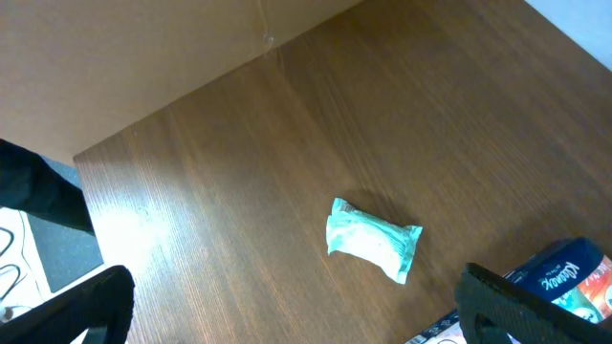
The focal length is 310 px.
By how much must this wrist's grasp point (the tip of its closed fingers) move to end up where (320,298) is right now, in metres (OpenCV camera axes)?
(0.019, 0.131, 0.310)

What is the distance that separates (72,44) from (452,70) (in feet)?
1.761

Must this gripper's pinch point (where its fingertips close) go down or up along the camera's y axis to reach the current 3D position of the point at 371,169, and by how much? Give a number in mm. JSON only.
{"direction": "up", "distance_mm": 38}

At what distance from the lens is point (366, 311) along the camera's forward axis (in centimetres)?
39.4

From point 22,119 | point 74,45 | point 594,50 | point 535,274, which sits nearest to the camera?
point 535,274

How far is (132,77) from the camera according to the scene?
0.455 metres

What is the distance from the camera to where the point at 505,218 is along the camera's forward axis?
0.414 meters

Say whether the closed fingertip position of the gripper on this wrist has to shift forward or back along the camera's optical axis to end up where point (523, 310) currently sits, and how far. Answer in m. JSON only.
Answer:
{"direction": "back", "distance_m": 0.031}

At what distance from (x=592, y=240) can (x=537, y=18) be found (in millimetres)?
368

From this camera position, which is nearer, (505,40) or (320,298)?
(320,298)

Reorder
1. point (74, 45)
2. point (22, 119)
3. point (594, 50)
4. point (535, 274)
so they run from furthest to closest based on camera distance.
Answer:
point (594, 50), point (22, 119), point (74, 45), point (535, 274)

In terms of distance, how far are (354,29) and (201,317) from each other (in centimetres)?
52.2

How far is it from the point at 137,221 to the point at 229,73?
0.289m

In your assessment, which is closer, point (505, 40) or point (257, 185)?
point (257, 185)

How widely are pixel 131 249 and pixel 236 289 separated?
0.569 feet

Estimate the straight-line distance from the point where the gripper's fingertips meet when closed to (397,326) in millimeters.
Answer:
349

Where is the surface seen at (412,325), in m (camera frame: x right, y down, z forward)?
(0.131, 0.190, 0.383)

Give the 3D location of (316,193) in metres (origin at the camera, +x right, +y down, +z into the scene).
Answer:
(0.015, 0.030, 0.455)

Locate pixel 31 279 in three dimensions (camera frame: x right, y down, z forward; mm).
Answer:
(-1141, 442, 1272)

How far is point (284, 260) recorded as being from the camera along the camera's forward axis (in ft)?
1.401

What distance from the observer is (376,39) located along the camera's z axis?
538 millimetres

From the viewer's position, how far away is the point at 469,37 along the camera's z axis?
0.519 m

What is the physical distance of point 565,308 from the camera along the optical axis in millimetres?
319

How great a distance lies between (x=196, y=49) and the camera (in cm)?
47.1

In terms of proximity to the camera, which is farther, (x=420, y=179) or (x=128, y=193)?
(x=128, y=193)

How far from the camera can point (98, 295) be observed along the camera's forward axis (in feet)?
0.242

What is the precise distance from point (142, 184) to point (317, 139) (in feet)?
0.946
